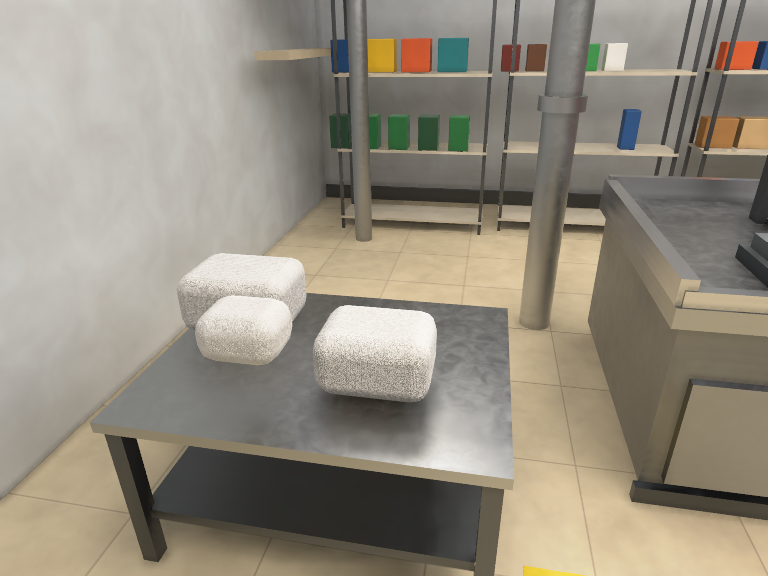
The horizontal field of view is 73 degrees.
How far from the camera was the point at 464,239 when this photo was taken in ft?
16.240

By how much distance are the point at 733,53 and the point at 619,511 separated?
13.846 ft

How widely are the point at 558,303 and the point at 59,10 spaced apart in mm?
3337

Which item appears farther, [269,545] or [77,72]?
[77,72]

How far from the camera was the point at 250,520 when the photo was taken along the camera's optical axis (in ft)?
5.896

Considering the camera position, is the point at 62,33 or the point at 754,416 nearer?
the point at 754,416

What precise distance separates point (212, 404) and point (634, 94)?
527.5 centimetres

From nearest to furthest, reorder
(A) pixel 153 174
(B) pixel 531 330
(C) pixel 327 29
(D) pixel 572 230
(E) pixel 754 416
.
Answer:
(E) pixel 754 416 → (A) pixel 153 174 → (B) pixel 531 330 → (D) pixel 572 230 → (C) pixel 327 29

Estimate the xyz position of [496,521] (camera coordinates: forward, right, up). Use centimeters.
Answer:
(150.6, 32.6, -67.6)

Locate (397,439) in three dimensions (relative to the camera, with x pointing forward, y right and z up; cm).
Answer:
(154.6, 4.0, -45.1)

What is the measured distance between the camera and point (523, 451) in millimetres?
2412

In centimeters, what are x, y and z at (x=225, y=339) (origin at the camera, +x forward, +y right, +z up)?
(150.4, -45.8, -14.9)

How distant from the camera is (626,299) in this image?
8.202 feet

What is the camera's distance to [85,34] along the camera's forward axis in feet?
8.102

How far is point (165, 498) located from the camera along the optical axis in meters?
1.888

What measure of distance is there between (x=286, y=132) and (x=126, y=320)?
2720 mm

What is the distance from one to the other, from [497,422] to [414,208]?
4014 millimetres

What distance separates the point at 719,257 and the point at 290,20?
14.051 feet

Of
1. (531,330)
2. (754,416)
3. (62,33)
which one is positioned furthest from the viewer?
(531,330)

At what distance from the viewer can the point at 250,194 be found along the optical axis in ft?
14.183

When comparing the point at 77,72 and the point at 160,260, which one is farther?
the point at 160,260

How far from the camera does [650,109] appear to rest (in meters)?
5.301

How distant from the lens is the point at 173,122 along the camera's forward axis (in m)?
3.203
